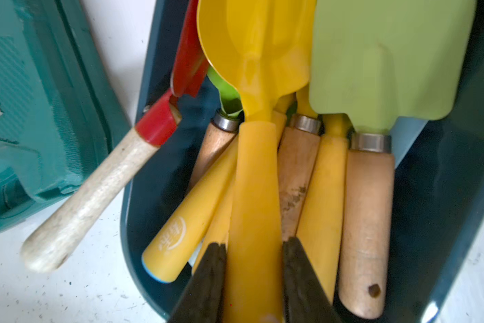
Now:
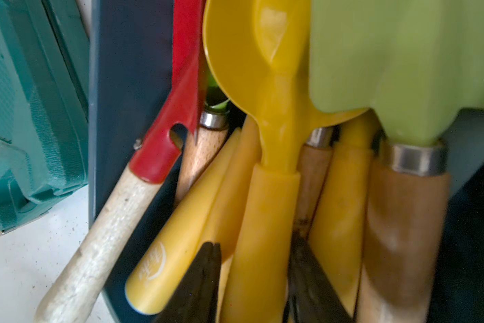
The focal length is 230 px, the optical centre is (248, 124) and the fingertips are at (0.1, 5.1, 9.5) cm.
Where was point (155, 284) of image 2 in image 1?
[174, 253]
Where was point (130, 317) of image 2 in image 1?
[153, 283]
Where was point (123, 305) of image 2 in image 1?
[148, 273]
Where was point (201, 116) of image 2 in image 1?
[220, 120]
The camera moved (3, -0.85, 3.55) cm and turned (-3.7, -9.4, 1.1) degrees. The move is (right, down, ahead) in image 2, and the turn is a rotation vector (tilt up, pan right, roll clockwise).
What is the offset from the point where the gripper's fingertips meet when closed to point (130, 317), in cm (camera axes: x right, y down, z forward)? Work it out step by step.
In image 1: (153, 283)
Lens distortion: small
With the camera's turn undone = (153, 283) rotated by (3.7, 9.4, -1.1) degrees = (200, 256)
Shift in x = 200 − 130 = 70 px
Pixels from centre = 200 − 248 = -48 px
Depth = (focal length × move right − pixels from centre × move ahead) / shift = (230 × 3 − (-48) × 3.55) / 70 = (690 − (-170.4)) / 70 = 860.4 / 70 = 12.3 cm
Right of the camera ≈ -6.4 cm
Down from the camera ≈ 9.7 cm
From the fingertips = (right, down, depth) − fingertips = (-6.4, 9.7, 12.3) − (0.1, 5.1, 9.5) = (-6.5, 4.6, 2.8) cm
Would closing now pinch that exact spot? no
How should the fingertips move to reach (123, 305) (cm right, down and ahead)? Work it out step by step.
In image 1: (148, 273)
Lens distortion: small
With the camera's turn undone = (148, 273) rotated by (3.7, 9.4, -1.1) degrees = (195, 247)
Shift in x = 195 − 123 = 72 px
Pixels from centre = 195 − 248 = -53 px
Depth = (focal length × move right − pixels from centre × move ahead) / shift = (230 × 3 − (-53) × 3.55) / 72 = (690 − (-188.15)) / 72 = 878.15 / 72 = 12.2 cm
Right of the camera ≈ -6.6 cm
Down from the camera ≈ 9.0 cm
From the fingertips = (right, down, depth) − fingertips = (-6.6, 9.0, 12.2) − (0.1, 5.1, 9.5) = (-6.7, 3.9, 2.7) cm
Would closing now pinch that exact spot? no
